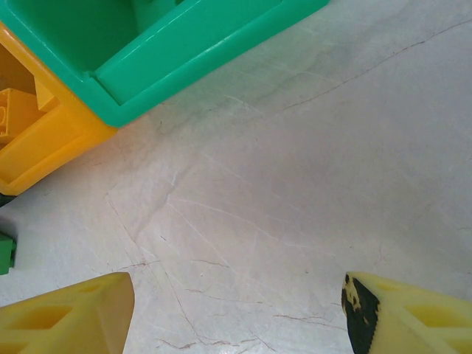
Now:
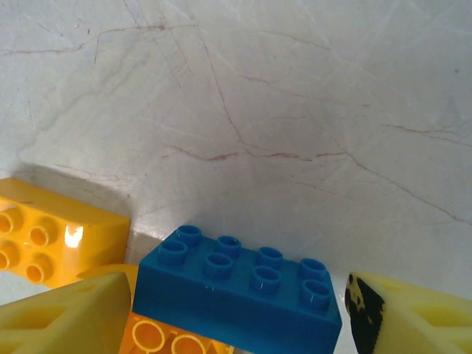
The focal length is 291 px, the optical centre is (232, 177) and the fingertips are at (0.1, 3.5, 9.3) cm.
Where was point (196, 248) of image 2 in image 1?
out of view
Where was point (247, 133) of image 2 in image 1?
[198, 328]
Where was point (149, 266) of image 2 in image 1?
out of view
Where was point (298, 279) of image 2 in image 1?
out of view
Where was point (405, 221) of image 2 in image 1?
out of view
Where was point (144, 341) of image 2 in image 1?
out of view
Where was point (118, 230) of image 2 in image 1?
out of view
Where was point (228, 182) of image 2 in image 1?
out of view
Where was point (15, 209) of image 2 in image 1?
out of view
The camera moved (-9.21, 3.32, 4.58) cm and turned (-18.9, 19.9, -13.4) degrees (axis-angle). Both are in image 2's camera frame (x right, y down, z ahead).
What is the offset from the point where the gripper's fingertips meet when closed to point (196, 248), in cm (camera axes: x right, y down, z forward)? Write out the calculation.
Match in image 1: out of view, so can't triangulate
Depth ≈ 10.4 cm
Right of the camera = (x - centre x) · depth / focal length = (196 - 232) · 10.4 / 291 = -1.3 cm
Down from the camera = (y - centre y) · depth / focal length = (248 - 177) · 10.4 / 291 = 2.5 cm
Offset = (right, down, depth) - fingertips = (-1.3, 2.5, 10.4) - (0.1, 3.5, 9.3) = (-1.4, -1.0, 1.1) cm
Is that point where the fingertips would close? maybe
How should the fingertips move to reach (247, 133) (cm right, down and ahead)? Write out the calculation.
Match in image 1: (198, 328)
Lens distortion: small
Without the rotation = (198, 328) rotated by (18.9, -19.9, 13.4) degrees = (71, 208)
Disparity in x = 71 - 247 = -176 px
Pixels from centre = 71 - 232 = -161 px
Depth = (focal length · move right - pixels from centre · move ahead) / disparity = (291 · (-9.21) - (-161) · 4.58) / (-176) = (-2680.11 - (-737.38)) / (-176) = -1942.73 / (-176) = 11.0 cm
Right of the camera = (x - centre x) · depth / focal length = (247 - 232) · 11.0 / 291 = 0.6 cm
Down from the camera = (y - centre y) · depth / focal length = (133 - 177) · 11.0 / 291 = -1.7 cm
Offset = (right, down, depth) - fingertips = (0.6, -1.7, 11.0) - (0.1, 3.5, 9.3) = (0.5, -5.2, 1.7) cm
Is that point where the fingertips would close? no
